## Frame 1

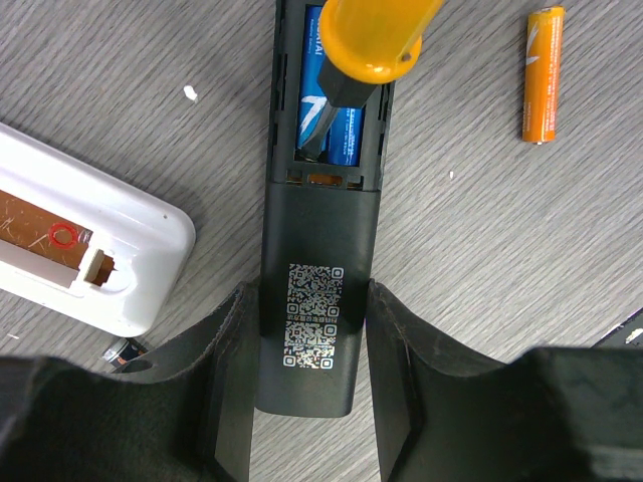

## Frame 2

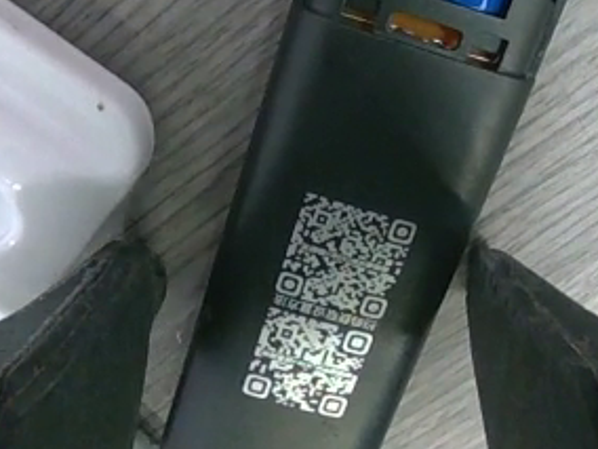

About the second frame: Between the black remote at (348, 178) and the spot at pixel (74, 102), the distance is 4.4 centimetres.
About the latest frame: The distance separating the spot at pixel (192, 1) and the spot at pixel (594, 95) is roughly 6.9 centimetres.
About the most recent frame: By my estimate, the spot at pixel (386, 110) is 12.7 centimetres from the camera.
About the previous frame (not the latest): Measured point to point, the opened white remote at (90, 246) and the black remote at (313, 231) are 7.0 centimetres apart.
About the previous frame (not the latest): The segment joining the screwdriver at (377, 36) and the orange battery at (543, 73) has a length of 9.8 centimetres.
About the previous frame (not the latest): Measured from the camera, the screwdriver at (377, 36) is 6.3 centimetres away.
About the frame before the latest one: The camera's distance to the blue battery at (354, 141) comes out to 12.5 centimetres.
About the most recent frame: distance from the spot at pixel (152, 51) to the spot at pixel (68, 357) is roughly 5.7 centimetres
